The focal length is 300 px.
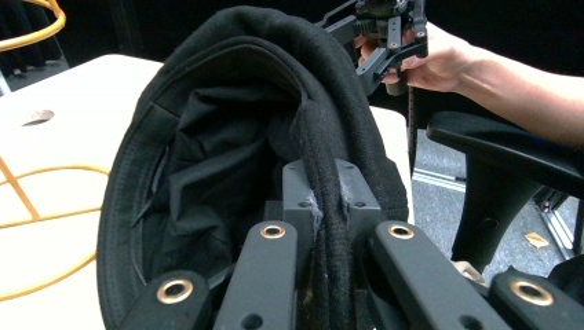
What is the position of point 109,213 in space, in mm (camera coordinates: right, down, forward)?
(-111, 30, 181)

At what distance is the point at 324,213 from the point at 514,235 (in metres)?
1.51

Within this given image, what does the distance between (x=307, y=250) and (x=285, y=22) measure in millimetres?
110

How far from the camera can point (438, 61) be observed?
0.34 metres

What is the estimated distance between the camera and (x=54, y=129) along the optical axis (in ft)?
1.29

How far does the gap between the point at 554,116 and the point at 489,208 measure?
16.0cm

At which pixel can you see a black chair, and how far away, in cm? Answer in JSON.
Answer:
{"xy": [497, 157], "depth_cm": 39.4}

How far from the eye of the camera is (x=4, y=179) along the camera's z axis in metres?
0.32

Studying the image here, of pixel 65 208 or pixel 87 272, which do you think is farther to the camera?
pixel 65 208

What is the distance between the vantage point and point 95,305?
230 mm

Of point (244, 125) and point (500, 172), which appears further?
point (500, 172)

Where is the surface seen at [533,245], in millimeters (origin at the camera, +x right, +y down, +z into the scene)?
(990, 329, 1215)

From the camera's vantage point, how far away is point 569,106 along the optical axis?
0.35m

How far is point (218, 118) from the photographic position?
0.18m

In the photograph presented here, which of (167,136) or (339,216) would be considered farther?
(167,136)

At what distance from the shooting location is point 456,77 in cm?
35.6

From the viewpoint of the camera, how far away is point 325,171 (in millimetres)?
91

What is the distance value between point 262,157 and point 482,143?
0.35 metres
